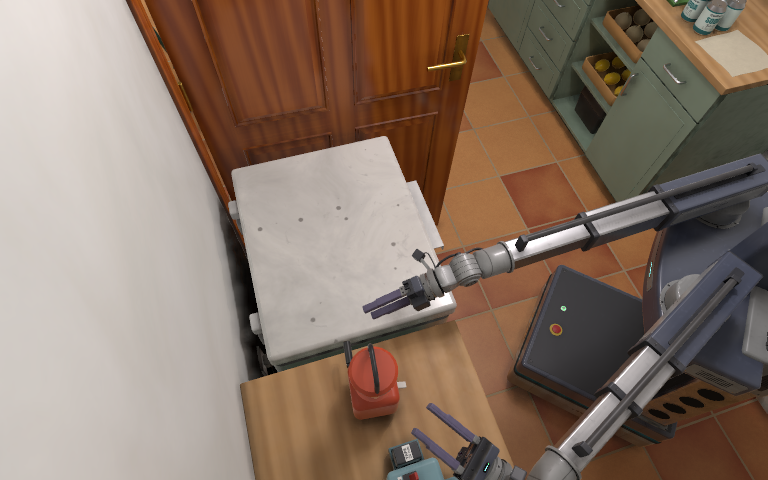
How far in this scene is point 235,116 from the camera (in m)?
1.46

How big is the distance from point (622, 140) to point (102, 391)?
2301 mm

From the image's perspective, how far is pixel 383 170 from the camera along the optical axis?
4.881ft

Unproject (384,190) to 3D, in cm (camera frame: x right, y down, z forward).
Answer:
(0.1, -14.7, 145.0)

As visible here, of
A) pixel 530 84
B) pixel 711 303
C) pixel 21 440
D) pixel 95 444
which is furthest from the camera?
pixel 530 84

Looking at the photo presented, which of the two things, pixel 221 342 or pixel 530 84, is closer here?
pixel 221 342

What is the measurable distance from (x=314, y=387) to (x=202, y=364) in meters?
0.34

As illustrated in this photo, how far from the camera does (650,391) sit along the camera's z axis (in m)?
0.95

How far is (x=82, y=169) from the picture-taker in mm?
554

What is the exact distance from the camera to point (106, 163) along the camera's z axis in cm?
63.7

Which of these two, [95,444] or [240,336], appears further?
[240,336]

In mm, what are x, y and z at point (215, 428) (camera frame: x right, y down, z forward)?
(-287, 321, 831)

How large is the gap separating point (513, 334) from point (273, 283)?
1230mm

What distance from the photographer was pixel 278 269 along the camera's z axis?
4.304 feet

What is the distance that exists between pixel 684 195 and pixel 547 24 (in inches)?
67.65

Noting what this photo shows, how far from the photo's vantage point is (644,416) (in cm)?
169.5

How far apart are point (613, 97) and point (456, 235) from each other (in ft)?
3.23

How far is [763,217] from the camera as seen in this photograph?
52.31 inches

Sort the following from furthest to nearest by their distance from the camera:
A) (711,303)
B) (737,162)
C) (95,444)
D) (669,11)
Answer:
(669,11) → (737,162) → (711,303) → (95,444)

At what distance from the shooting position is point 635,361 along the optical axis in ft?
3.21

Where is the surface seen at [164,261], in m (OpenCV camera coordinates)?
(-0.354, 0.035, 0.786)

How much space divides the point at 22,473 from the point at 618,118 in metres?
2.40
